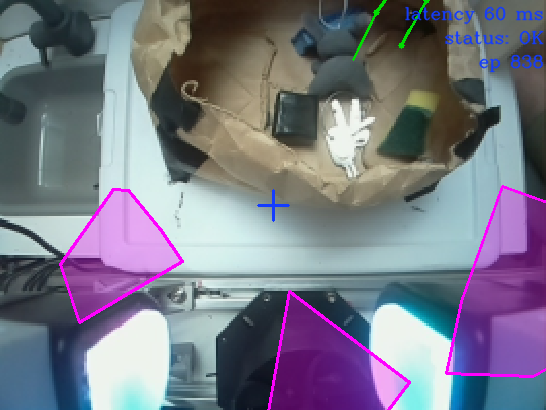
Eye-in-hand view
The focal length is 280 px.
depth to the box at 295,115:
27 cm
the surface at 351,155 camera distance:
29 cm
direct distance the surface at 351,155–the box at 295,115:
7 cm
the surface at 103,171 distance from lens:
29 cm
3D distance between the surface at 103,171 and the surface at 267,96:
19 cm
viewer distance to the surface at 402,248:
28 cm
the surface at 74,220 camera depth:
30 cm
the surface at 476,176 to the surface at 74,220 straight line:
44 cm
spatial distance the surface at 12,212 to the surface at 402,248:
44 cm
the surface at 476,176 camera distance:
28 cm
